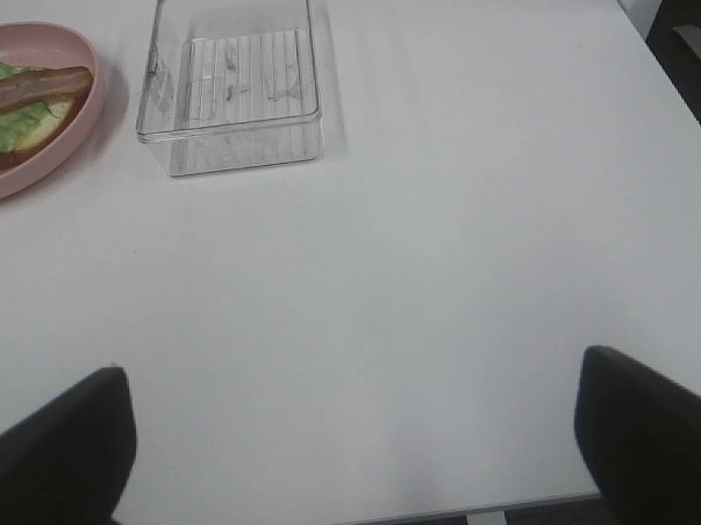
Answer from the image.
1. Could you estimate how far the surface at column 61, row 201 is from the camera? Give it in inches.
17 in
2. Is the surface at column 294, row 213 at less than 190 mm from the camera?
no
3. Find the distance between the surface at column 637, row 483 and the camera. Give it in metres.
0.10 m
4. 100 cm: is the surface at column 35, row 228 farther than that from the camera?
no
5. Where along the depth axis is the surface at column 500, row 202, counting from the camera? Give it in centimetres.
41 cm
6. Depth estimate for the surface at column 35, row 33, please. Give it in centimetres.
52 cm
